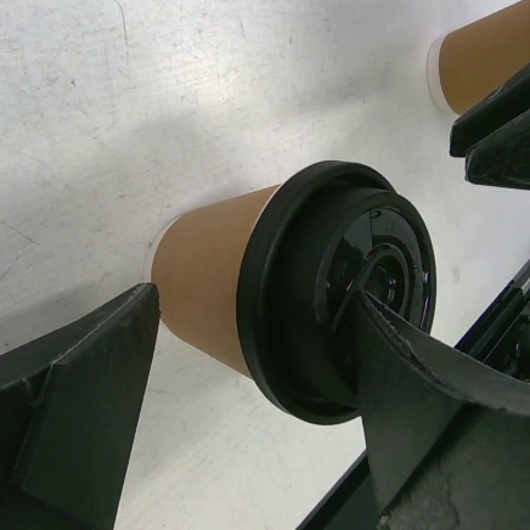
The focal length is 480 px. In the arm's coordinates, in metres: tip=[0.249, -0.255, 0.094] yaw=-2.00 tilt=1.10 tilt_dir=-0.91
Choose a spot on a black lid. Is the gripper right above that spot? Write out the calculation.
Black lid: at (336, 235)
Where the gripper would land: (251, 298)
Gap right in the picture ~ 0.008 m
Gap up in the picture ~ 0.020 m
Picture right, in the arm's axes = (cos(yaw), sin(yaw)) = (cos(-2.00), sin(-2.00)) = (-0.416, -0.909)
Picture up, in the arm's axes = (-sin(yaw), cos(yaw)) = (0.909, -0.416)
Move = gap right * picture right + gap up * picture up = 0.008 * (-0.416, -0.909) + 0.020 * (0.909, -0.416) = (0.015, -0.016) m
Goal = tip + move = (0.249, -0.255) + (0.015, -0.016) = (0.264, -0.271) m
Length of the move = sqrt(0.015**2 + (-0.016)**2) = 0.022 m
Lined up (within 0.02 m)? 0.022 >= 0.02, so no
